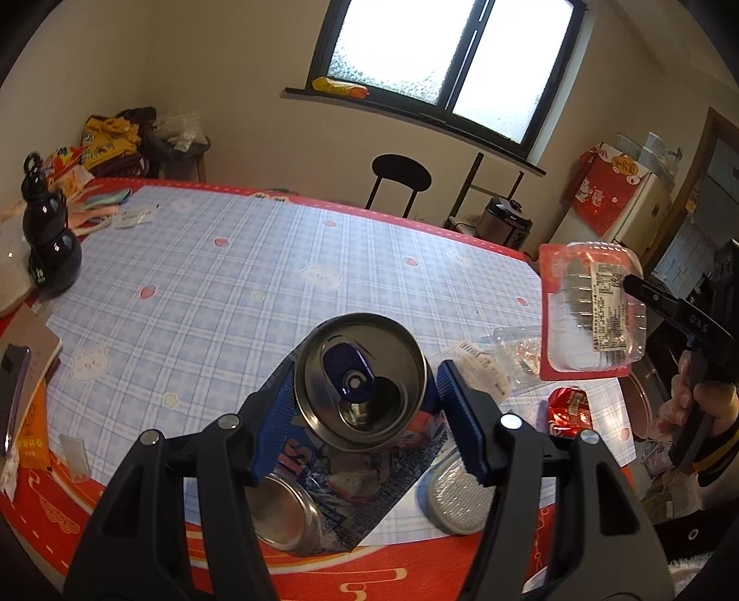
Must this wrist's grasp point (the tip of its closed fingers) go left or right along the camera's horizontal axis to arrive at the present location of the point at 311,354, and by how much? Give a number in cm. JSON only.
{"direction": "left", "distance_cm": 2.2}

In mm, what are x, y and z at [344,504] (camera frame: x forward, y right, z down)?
(94, -10, 85)

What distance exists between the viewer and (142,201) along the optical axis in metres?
0.454

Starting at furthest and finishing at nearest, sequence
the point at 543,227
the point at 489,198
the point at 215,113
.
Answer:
the point at 543,227 > the point at 489,198 > the point at 215,113

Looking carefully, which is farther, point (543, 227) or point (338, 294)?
point (543, 227)

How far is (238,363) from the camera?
0.966 ft

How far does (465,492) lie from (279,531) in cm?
23.1

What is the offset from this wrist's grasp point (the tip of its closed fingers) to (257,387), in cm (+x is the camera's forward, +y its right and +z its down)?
(15.1, -12.1, 6.4)

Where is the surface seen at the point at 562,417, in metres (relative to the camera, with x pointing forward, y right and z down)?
(0.316, 0.281, 0.175)

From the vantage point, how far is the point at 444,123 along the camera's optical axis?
46.95 inches

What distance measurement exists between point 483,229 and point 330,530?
1.495 meters

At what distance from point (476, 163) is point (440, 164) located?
219 millimetres

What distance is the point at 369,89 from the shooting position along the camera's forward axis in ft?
3.595

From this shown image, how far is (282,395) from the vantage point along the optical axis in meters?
0.089

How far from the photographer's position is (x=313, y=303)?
0.396 m

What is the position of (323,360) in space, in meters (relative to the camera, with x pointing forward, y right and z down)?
(0.103, -0.017, 0.024)

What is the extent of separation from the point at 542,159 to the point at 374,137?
108.6 cm

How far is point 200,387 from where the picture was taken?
10.13 inches

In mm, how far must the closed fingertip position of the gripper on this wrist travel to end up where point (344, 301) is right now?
287

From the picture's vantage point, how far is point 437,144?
1.268 m

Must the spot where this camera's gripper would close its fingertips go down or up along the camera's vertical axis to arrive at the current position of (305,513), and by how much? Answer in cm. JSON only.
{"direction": "down", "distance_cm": 4.4}

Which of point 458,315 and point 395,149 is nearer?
point 458,315

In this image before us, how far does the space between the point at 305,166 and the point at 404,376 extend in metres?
1.330

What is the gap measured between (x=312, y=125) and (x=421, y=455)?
132.1cm

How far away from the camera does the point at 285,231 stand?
0.500 m

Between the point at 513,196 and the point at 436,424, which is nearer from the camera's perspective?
the point at 436,424

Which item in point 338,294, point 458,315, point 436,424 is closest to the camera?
point 436,424
